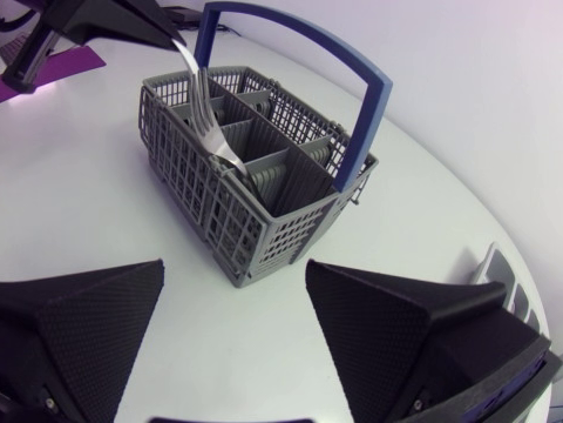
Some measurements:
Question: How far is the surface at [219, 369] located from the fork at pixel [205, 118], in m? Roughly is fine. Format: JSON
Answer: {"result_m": 0.20}

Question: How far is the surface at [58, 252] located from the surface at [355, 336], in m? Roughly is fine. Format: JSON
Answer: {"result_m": 0.28}

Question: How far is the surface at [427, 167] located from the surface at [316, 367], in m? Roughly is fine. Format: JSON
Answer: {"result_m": 0.52}

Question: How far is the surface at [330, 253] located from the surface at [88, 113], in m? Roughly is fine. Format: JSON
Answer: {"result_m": 0.44}

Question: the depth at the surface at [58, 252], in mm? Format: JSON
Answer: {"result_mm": 201}

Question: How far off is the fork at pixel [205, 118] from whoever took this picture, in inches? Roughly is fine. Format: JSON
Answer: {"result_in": 7}

